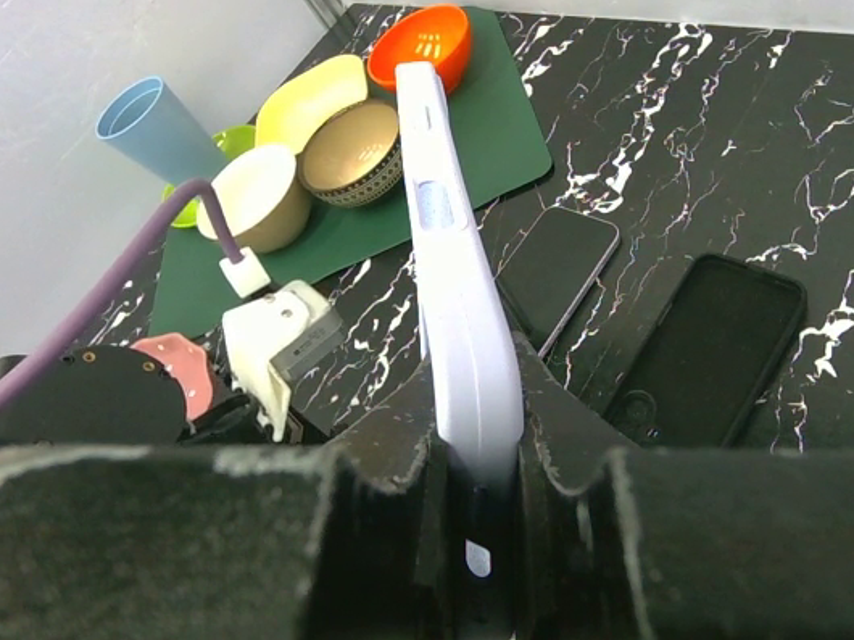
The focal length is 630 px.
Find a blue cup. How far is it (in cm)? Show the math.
Location: (145, 124)
Edges: (135, 161), (191, 114)
Size in pixels = √((191 − 135)² + (161 − 114)²) = 73 px
Physical size ≈ 7.4 cm
Distance = focal length × physical size / size in pixels = 630 × 7.4 / 73 = 63.9 cm
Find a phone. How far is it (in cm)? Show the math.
Location: (714, 350)
Edges: (655, 325), (762, 389)
Size in pixels = √((762 − 655)² + (389 − 325)²) = 125 px
Physical size ≈ 7.8 cm
Distance = focal length × physical size / size in pixels = 630 × 7.8 / 125 = 39.3 cm
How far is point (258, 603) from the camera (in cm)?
3.1
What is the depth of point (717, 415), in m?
0.371
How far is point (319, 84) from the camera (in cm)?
73.3
